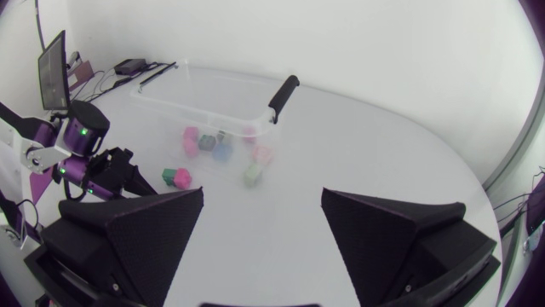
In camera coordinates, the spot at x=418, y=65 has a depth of 16.7 in.
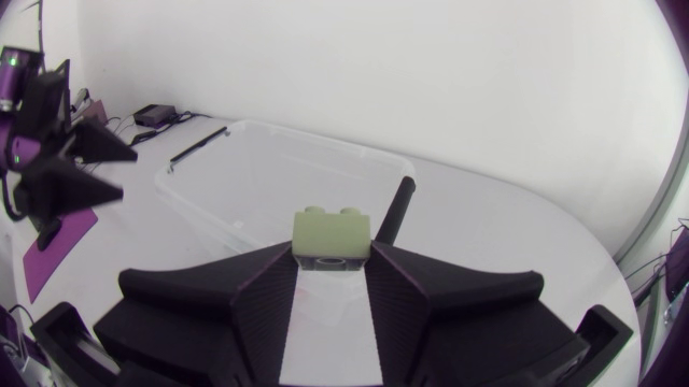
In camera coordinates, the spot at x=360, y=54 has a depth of 21.1 in.
